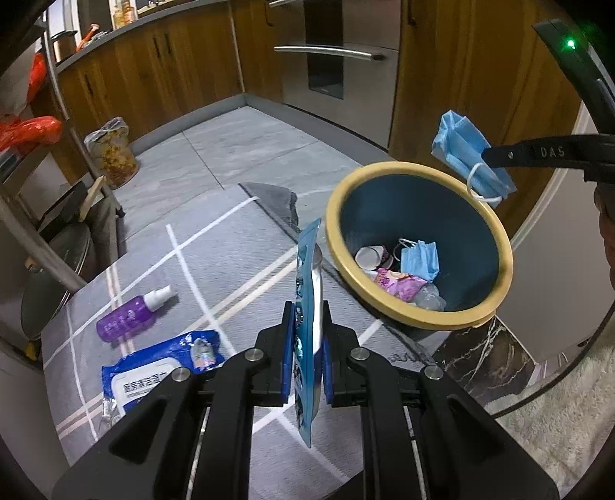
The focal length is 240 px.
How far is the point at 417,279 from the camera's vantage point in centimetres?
33.4

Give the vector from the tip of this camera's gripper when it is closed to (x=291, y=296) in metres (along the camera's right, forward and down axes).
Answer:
(-0.014, 0.119, 0.012)

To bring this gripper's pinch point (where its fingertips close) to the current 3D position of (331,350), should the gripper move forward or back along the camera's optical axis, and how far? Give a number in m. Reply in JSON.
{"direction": "back", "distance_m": 0.053}

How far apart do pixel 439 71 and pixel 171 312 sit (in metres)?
0.665

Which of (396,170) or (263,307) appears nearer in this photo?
(263,307)

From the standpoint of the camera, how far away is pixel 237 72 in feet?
3.513

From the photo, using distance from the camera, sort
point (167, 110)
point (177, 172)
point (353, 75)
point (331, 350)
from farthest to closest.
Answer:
point (167, 110)
point (177, 172)
point (353, 75)
point (331, 350)

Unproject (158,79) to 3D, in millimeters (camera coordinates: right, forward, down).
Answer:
(-780, 819, -916)

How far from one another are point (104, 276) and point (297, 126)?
976 mm

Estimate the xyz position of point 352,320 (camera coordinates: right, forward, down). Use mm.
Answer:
(47, 227, 69)

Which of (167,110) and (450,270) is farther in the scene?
(167,110)

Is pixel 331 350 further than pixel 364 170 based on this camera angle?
No

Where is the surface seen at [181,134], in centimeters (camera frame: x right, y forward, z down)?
(-71.6, 111.2, -68.0)

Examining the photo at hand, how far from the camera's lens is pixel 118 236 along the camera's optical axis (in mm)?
660

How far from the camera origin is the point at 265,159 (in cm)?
83.9

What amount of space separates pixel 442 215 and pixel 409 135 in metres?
0.315

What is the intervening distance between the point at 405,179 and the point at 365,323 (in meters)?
0.240

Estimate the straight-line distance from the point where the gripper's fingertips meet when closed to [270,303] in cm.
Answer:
12.3

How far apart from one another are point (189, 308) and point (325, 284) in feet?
0.524

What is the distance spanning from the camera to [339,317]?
0.754 feet

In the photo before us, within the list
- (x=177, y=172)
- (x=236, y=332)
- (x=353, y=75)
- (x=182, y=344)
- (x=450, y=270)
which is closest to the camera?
(x=182, y=344)

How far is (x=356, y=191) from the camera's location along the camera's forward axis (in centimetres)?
31.6

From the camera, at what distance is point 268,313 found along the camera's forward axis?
0.240 metres

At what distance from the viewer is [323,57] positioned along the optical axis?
58.1 centimetres

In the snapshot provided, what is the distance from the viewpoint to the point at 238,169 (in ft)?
2.665

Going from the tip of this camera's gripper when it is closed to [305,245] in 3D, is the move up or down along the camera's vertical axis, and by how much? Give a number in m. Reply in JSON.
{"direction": "up", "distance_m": 0.038}

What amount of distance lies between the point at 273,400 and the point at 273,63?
1.164 metres
